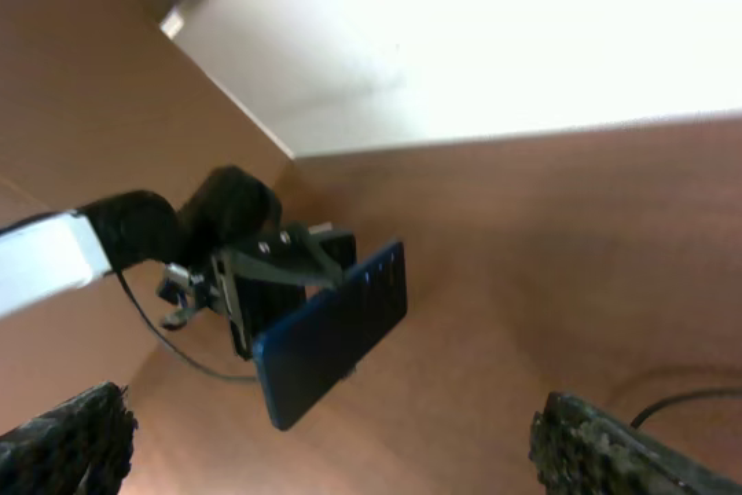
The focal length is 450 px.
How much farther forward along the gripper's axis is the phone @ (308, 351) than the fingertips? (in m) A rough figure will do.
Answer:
0.16 m.
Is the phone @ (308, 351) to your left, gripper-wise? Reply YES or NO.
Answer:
YES.
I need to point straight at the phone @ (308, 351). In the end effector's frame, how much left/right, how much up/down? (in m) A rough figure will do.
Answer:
Left by 0.02 m, down by 0.11 m.
